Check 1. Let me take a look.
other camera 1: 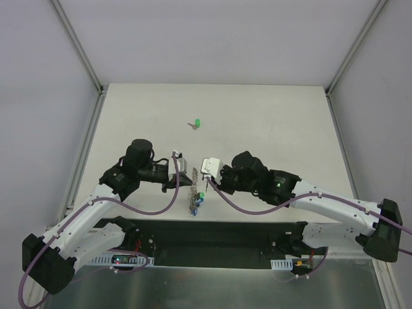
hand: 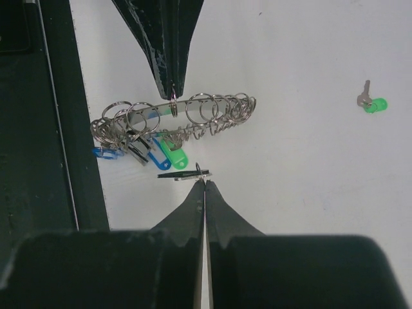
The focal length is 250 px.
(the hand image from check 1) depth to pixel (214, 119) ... 19.4 centimeters
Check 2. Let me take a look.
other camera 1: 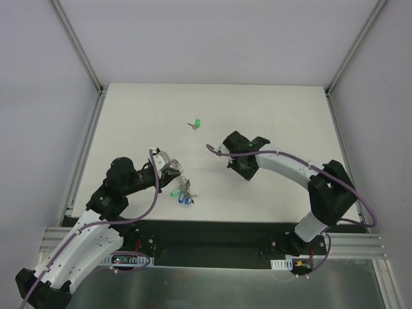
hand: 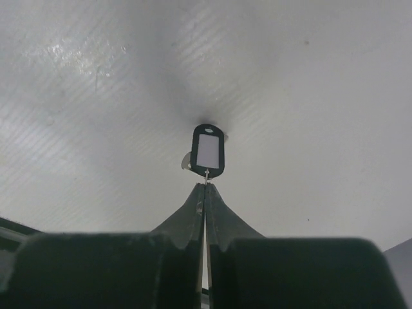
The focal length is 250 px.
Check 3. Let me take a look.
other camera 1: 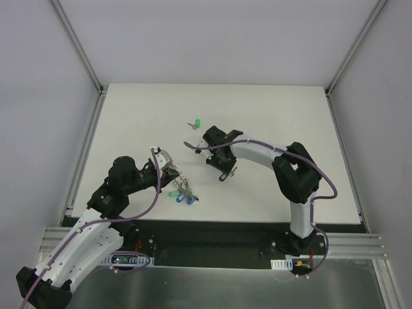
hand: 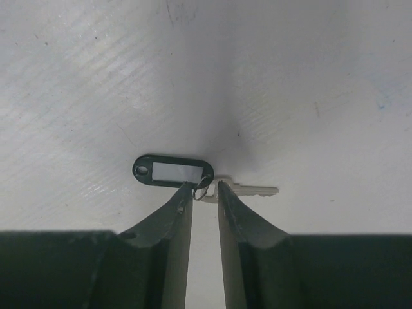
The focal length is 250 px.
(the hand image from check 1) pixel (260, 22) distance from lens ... 38.7 centimeters
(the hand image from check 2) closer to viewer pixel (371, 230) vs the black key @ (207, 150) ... the black key @ (207, 150)
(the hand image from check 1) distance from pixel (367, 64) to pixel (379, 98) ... 6.3 centimeters
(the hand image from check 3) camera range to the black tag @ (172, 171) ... 15.6 centimeters
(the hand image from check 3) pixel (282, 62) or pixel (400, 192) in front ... pixel (282, 62)
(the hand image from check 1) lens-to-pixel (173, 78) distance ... 14.5 centimeters
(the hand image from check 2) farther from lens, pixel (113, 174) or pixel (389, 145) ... pixel (389, 145)
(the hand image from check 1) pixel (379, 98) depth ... 42.1 centimeters
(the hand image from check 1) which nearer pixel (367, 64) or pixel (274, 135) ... pixel (274, 135)
